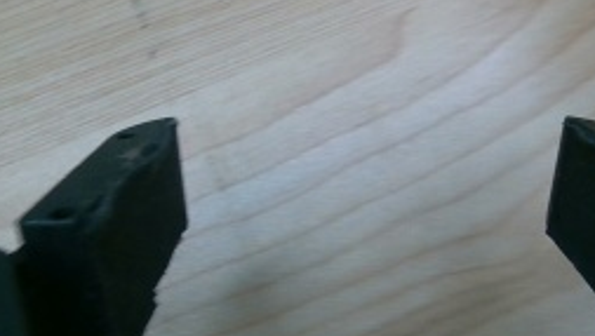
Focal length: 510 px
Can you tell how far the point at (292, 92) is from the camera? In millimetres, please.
137 mm
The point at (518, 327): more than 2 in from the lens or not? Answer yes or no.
yes
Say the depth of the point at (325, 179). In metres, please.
0.126 m
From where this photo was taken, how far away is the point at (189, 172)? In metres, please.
0.130 m
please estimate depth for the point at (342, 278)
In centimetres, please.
11.5 cm
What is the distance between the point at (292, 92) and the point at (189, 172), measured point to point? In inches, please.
1.3 in
